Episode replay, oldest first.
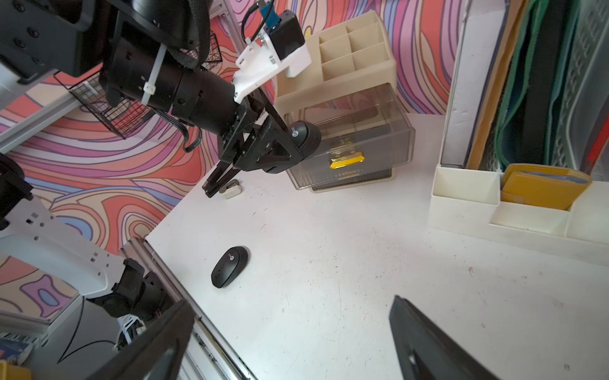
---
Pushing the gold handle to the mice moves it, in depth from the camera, farther
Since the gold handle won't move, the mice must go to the right in the image to meet it.
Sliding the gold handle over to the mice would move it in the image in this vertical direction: down.
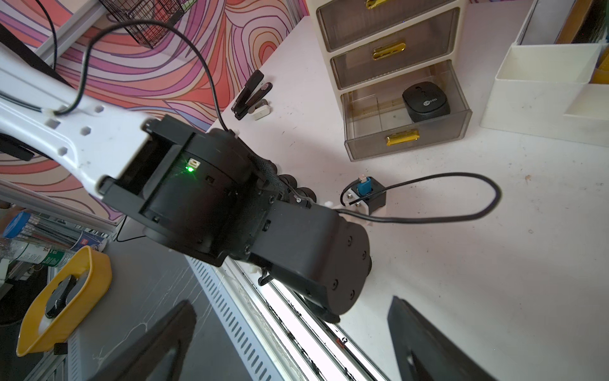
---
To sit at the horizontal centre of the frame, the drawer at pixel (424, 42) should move left.
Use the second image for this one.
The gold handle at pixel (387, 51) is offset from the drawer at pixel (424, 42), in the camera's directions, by 5.5cm left, 0.8cm down and 1.0cm forward.
